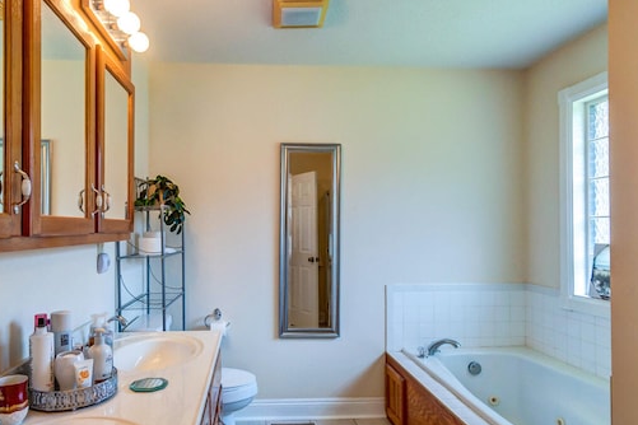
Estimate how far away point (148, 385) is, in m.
1.26
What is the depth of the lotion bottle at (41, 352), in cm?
110.6
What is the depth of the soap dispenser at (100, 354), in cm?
124.6
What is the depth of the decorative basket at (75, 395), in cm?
109.4
